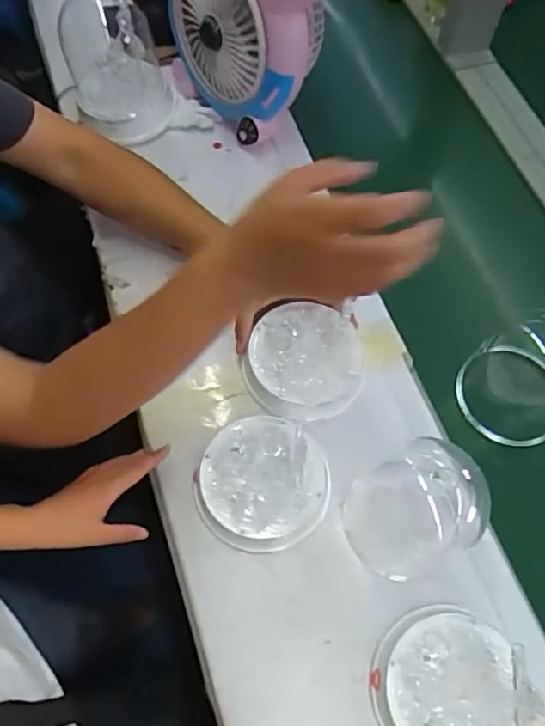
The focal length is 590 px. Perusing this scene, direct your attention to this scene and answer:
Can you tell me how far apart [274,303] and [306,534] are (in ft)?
0.91

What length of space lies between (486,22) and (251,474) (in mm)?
759

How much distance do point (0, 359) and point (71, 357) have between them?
0.07 meters

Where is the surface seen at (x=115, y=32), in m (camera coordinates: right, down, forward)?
(-0.235, -0.493, 0.887)

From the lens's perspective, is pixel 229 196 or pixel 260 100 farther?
pixel 229 196

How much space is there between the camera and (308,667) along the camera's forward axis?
59.0 centimetres

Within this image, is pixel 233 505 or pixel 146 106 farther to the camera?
pixel 146 106

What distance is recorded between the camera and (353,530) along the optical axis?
653 millimetres

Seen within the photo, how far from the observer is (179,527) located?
2.208 feet

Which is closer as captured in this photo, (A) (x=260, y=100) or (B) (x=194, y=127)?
(A) (x=260, y=100)

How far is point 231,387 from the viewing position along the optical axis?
72.3cm

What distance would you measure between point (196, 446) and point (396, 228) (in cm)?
39.1

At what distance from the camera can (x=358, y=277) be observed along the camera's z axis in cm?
42.7

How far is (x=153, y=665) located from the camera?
3.577ft

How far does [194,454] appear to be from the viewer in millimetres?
702

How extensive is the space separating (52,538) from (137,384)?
16.4cm

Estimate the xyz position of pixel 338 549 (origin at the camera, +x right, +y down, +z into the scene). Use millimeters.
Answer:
(72, 207, 646)

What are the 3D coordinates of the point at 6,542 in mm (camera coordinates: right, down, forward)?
(-239, 162, 523)

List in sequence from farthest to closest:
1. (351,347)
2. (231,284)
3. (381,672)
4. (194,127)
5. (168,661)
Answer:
(168,661) > (194,127) > (351,347) > (381,672) > (231,284)

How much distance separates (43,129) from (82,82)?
0.30 meters

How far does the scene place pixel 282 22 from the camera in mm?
750

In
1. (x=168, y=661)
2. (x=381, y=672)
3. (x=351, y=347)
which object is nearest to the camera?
(x=381, y=672)

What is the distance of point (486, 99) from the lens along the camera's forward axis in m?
0.97
